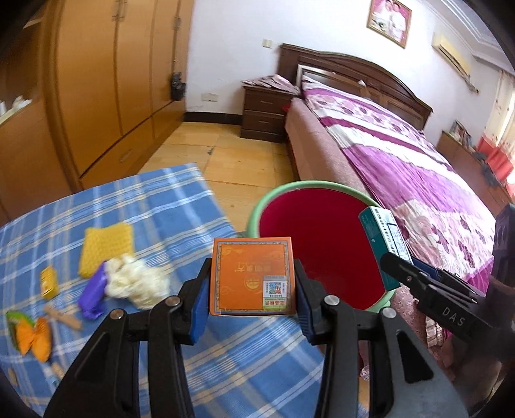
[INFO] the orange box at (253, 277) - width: 43 mm.
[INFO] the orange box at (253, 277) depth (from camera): 97 mm.
